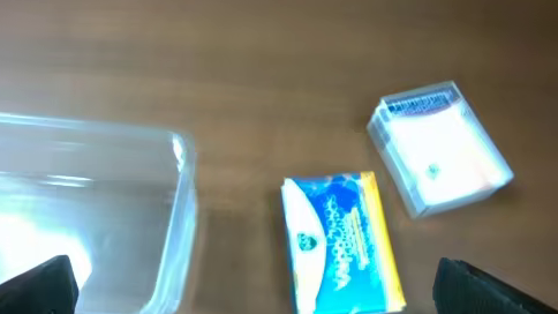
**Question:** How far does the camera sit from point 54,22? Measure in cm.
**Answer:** 44.5 cm

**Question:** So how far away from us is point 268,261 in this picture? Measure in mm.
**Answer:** 326 mm

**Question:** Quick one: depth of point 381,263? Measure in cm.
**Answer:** 30.2 cm

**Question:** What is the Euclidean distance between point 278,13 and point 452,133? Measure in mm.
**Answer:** 254 mm

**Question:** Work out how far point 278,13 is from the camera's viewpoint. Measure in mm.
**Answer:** 463 mm

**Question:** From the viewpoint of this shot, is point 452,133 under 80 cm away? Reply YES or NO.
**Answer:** YES

